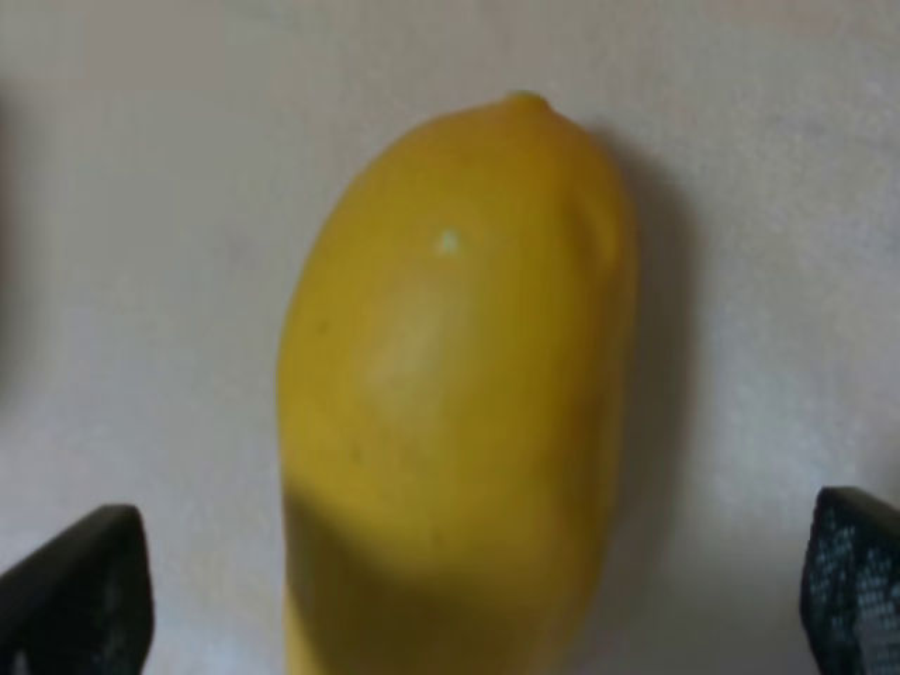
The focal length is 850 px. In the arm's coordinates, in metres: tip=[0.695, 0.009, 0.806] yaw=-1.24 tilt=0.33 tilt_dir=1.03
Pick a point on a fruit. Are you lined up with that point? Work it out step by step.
Fruit: pixel (460, 322)
Spot straight below the gripper: (481, 527)
Gap right in the picture ≈ -0.003 m
Gap up in the picture ≈ 0.031 m
Picture right, in the arm's axes = (cos(yaw), sin(yaw)) = (cos(-1.24), sin(-1.24)) = (0.325, -0.946)
Picture up, in the arm's axes = (-sin(yaw), cos(yaw)) = (0.946, 0.325)
Move = gap right × picture right + gap up × picture up = -0.003 × (0.325, -0.946) + 0.031 × (0.946, 0.325) = (0.028, 0.013) m
Target = tip + move = (0.695, 0.009) + (0.028, 0.013) = (0.723, 0.022) m
Distance to move = √(0.028² + 0.013²) = 0.031 m
Lined up (within 0.02 m)? 0.031 ≥ 0.02, so no
